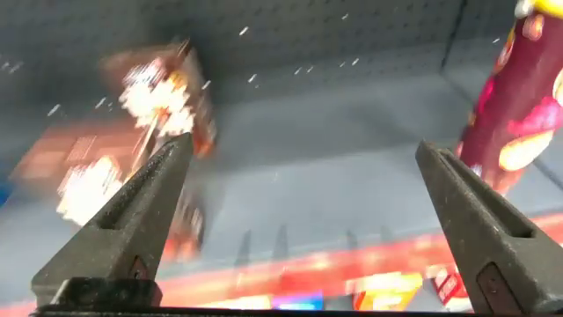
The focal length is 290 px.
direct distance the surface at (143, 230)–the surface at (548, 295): 99mm
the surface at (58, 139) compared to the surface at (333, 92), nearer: the surface at (58, 139)
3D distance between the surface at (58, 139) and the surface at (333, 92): 388mm
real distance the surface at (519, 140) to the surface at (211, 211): 325mm
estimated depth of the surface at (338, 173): 366mm
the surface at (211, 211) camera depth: 340mm
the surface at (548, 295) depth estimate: 62mm
